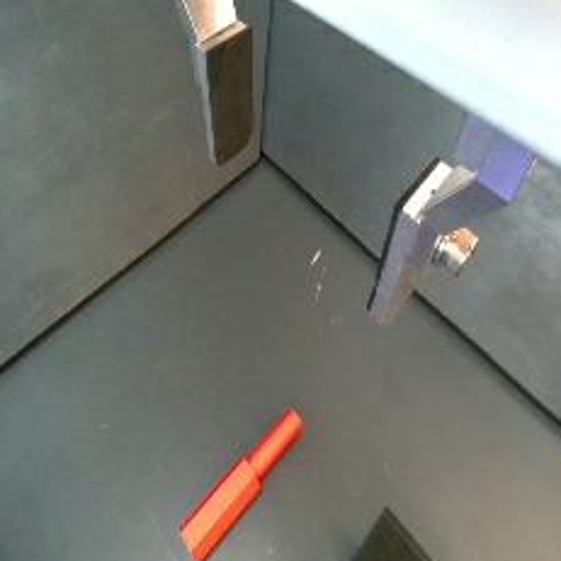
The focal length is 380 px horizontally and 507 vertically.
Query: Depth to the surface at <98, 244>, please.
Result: 13.5 inches
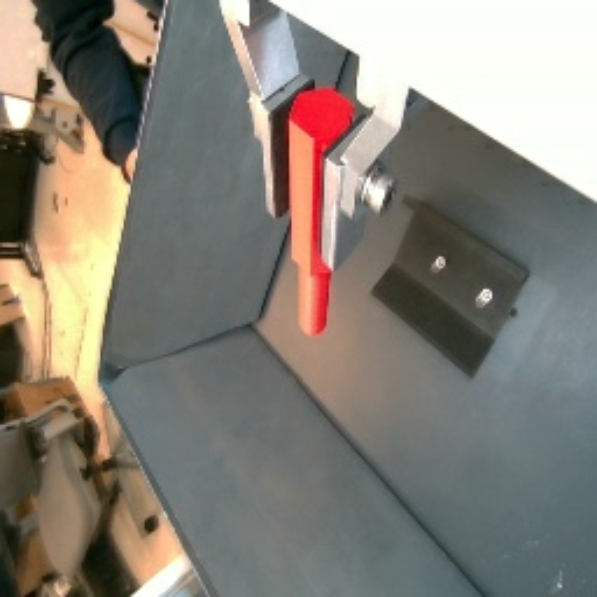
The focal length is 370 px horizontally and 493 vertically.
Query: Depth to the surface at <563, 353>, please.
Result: 12.8 inches
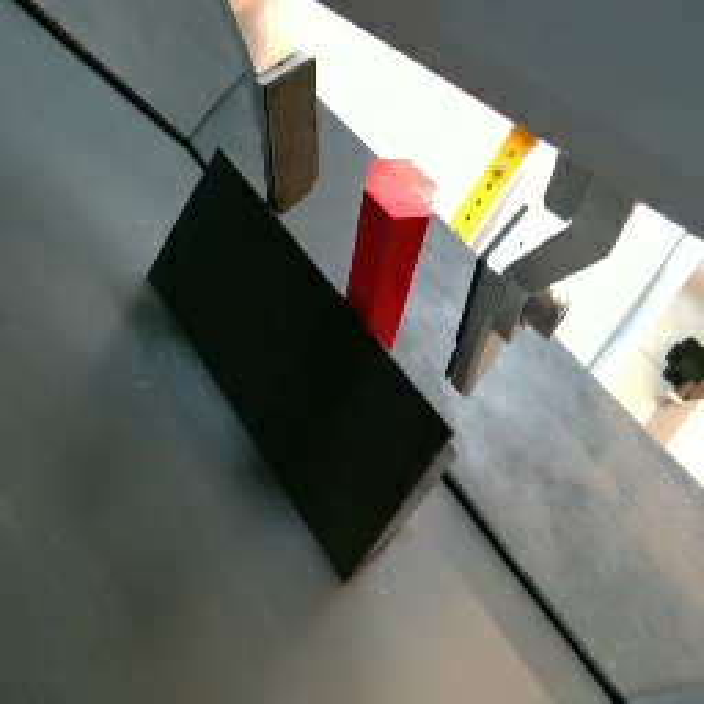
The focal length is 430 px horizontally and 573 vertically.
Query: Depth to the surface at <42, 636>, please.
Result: 2.4 inches
